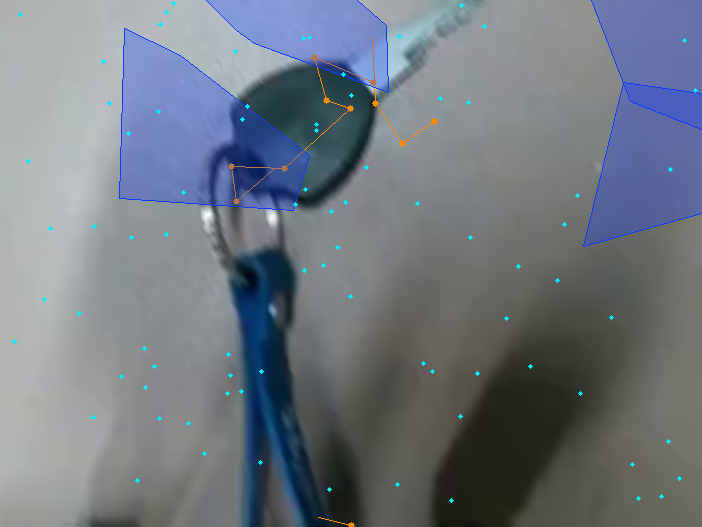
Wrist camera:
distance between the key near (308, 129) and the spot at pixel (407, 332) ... 5.0 cm
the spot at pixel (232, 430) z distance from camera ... 16.1 cm
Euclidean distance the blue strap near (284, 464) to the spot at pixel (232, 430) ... 2.1 cm
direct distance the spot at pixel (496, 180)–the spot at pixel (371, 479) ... 7.5 cm
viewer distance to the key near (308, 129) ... 15.1 cm
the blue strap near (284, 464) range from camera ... 14.5 cm
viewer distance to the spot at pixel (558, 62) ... 16.0 cm
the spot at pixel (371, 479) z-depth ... 16.3 cm
